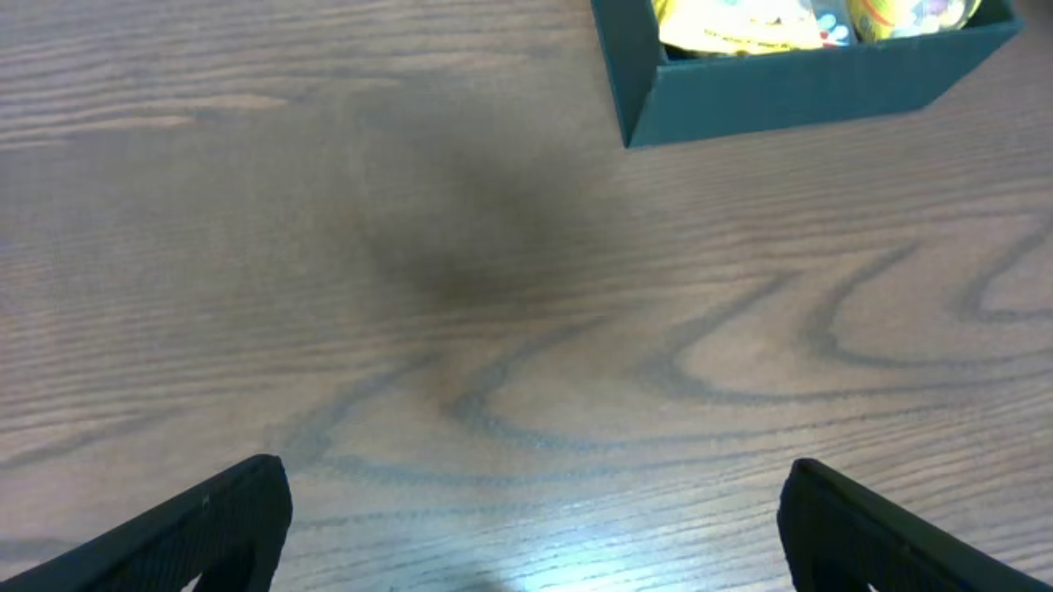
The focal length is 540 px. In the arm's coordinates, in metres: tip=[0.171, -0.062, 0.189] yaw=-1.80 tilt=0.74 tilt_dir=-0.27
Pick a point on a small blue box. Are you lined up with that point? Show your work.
Small blue box: at (685, 99)
Going straight down, the gripper lands at: (515, 463)
Error right in the picture ~ 0.089 m
Error up in the picture ~ 0.191 m
Picture right, in the arm's axes = (cos(yaw), sin(yaw)) = (cos(-1.80), sin(-1.80)) = (-0.227, -0.974)
Picture up, in the arm's axes = (-sin(yaw), cos(yaw)) = (0.974, -0.227)
Move = error right * picture right + error up * picture up = 0.089 * (-0.227, -0.974) + 0.191 * (0.974, -0.227) = (0.166, -0.130) m
Goal = tip + move = (0.171, -0.062) + (0.166, -0.130) = (0.337, -0.192) m
Distance to move = sqrt(0.166**2 + (-0.130)**2) = 0.211 m
Lined up (within 0.02 m)? 0.211 >= 0.02, so no
